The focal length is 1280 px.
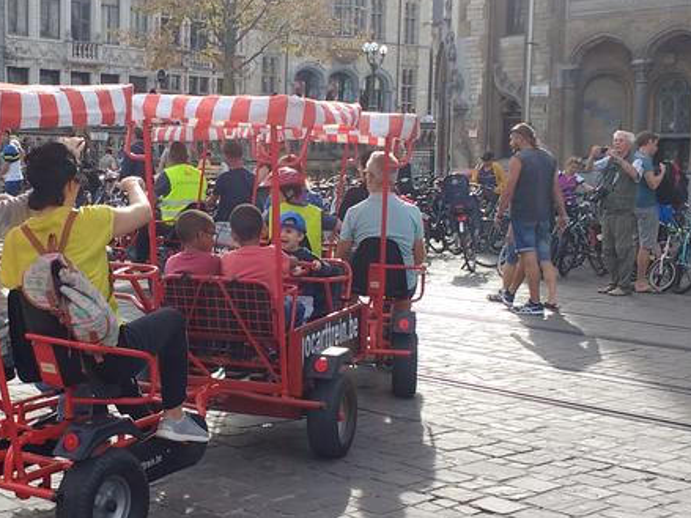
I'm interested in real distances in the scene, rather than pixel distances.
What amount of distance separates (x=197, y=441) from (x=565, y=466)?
7.65ft

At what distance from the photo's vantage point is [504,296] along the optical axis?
47.0 ft

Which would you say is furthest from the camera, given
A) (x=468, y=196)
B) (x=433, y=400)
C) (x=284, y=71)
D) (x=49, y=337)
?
(x=284, y=71)

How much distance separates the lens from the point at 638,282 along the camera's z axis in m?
16.2

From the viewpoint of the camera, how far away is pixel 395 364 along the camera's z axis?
8906 mm

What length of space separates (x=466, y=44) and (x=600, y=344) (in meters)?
23.4

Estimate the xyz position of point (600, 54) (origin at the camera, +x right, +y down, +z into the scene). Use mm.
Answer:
(5840, -4745, 30533)

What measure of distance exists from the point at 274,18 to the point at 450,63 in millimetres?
4981

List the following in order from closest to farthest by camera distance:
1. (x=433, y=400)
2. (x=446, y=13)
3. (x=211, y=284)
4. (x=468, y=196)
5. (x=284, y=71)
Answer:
(x=211, y=284) < (x=433, y=400) < (x=468, y=196) < (x=446, y=13) < (x=284, y=71)

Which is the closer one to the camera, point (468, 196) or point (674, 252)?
point (674, 252)

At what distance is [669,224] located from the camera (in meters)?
16.7

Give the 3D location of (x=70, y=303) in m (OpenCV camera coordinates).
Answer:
(-1.17, 0.19, 5.35)

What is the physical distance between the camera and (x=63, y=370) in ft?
17.9

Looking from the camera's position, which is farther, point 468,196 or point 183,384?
point 468,196

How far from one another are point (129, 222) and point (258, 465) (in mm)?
1911

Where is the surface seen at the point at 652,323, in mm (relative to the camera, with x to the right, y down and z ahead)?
(3062, 648, 13394)

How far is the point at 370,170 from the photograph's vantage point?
9.15m

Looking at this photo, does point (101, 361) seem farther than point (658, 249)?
No

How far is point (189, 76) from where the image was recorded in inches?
2361

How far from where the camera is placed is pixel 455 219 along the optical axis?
20.3 metres

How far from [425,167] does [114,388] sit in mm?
41017

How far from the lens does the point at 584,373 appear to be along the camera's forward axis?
10228 millimetres

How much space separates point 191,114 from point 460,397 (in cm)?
301
